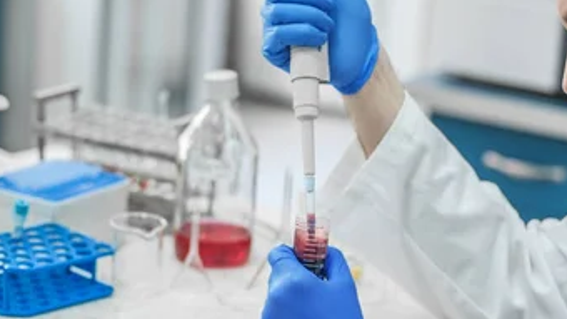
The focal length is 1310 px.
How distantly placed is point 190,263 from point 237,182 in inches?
9.6

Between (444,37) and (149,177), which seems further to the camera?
(444,37)

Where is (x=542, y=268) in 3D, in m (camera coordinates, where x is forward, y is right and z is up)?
(1.52, 0.30, -0.13)

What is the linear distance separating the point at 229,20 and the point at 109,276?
234cm

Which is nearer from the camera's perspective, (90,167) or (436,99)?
(90,167)

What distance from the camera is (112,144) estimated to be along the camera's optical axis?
1.72 m

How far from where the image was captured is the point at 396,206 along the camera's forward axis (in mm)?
1487

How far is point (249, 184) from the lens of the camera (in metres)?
1.77

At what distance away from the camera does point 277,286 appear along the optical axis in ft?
4.25

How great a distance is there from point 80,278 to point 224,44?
80.5 inches

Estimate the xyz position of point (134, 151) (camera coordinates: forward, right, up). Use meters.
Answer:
(1.71, -0.19, 0.01)

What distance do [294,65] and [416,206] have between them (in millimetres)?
224

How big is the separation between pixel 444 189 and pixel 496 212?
0.07 m

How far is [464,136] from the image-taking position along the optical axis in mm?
2623

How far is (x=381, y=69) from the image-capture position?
60.0 inches

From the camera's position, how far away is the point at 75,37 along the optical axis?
3315 millimetres

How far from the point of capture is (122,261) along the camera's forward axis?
1575 mm

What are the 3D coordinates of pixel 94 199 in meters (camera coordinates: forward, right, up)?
(1.59, -0.23, -0.05)

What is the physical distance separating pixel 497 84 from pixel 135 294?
1.37m

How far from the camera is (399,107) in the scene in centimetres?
151

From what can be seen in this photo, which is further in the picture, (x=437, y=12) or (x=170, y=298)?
(x=437, y=12)
